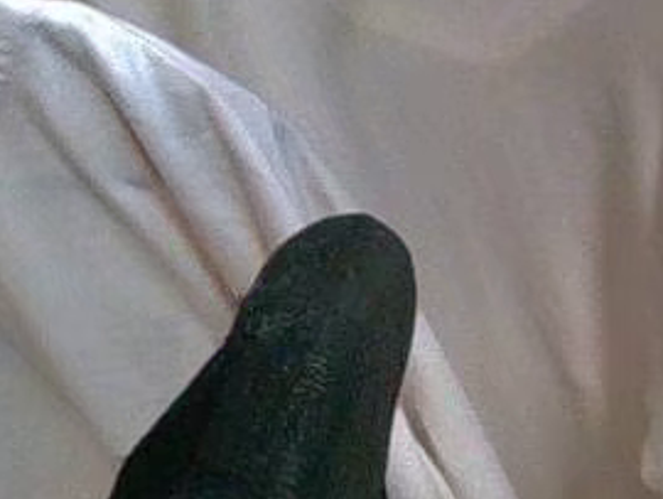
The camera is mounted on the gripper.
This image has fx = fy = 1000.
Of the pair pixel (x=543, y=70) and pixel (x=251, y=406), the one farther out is pixel (x=543, y=70).
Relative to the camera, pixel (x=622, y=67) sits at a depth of 36 centimeters.
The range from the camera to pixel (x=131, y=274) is 30 centimeters.
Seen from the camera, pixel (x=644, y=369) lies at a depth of 44 centimeters.
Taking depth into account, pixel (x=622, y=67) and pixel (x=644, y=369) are 15 centimeters apart.
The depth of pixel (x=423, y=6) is 39 centimeters.
